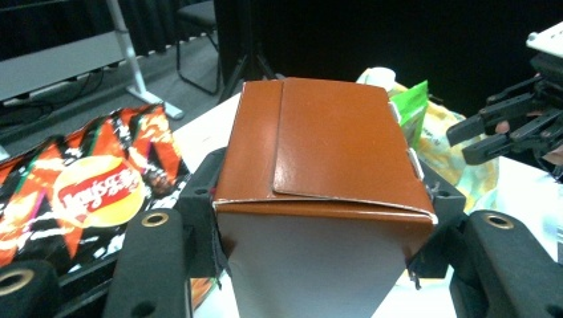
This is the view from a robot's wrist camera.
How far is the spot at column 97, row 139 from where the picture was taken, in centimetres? 22.3 centimetres
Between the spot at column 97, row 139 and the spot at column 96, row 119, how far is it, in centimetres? 2.0 centimetres
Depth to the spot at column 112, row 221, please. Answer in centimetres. 20.0 centimetres
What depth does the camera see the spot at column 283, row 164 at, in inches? 2.9 inches
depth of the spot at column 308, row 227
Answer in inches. 2.7 inches
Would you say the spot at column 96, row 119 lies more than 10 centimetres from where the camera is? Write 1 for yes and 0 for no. 1
